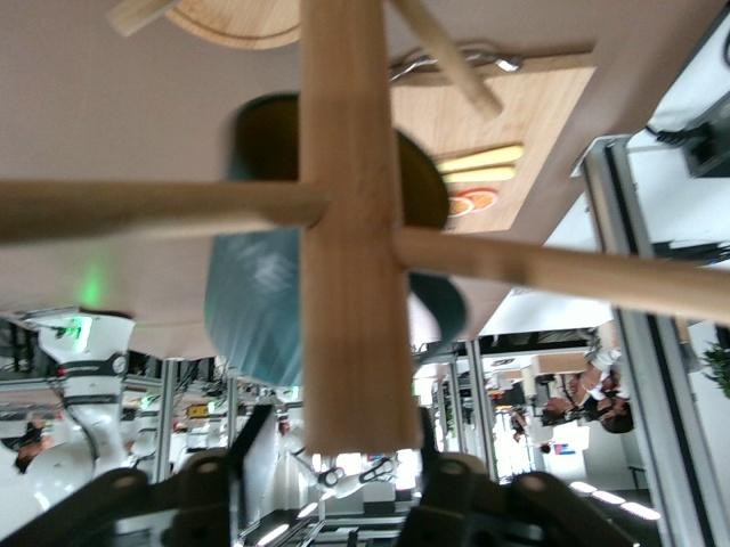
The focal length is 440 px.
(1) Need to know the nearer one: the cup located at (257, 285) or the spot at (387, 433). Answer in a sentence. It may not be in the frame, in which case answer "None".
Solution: That would be the spot at (387, 433).
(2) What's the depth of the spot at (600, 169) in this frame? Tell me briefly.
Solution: Close to 48.4 cm.
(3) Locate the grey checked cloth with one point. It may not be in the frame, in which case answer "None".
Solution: None
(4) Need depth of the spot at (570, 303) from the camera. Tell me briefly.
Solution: 126.1 cm, roughly.
